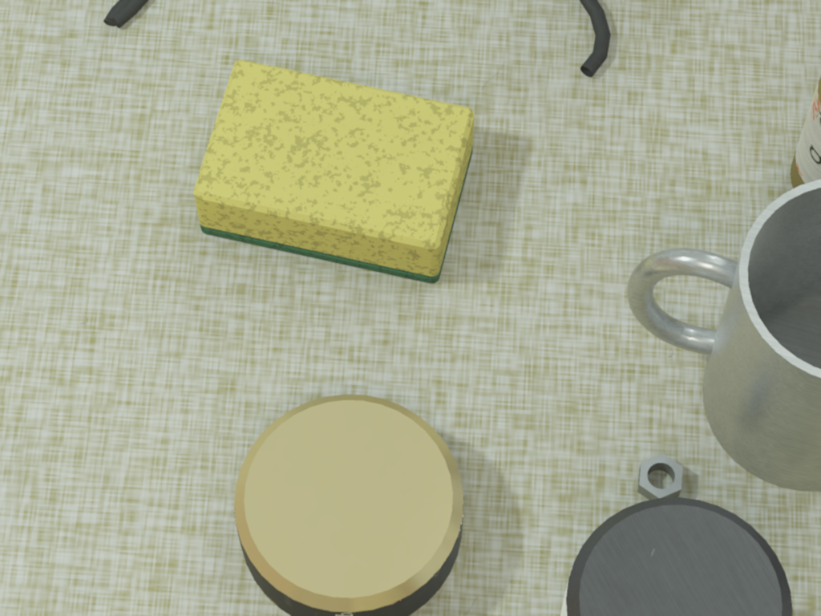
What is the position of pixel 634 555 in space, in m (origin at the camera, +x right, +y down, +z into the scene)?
(0.074, 0.081, 0.716)

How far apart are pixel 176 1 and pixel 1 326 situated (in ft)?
0.539

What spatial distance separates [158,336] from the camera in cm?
86.9

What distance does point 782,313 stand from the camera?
0.868 metres

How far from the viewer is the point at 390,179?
859mm

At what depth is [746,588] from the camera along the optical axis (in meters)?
0.712

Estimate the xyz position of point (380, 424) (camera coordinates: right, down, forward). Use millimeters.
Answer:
(-11, 44, 816)

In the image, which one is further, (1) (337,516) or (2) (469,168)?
(2) (469,168)

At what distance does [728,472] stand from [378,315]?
152 mm

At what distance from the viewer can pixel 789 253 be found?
82.1 cm

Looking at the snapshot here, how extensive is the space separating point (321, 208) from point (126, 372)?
101mm

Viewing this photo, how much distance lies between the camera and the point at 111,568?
0.830 metres

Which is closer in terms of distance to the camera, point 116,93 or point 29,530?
point 29,530

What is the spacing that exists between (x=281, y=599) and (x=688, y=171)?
9.81 inches

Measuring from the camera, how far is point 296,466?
2.655 feet

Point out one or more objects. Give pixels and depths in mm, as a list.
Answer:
- mug (743, 358): 778 mm
- nut (664, 466): 840 mm

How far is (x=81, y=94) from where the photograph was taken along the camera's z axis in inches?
36.02

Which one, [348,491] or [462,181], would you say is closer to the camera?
[348,491]
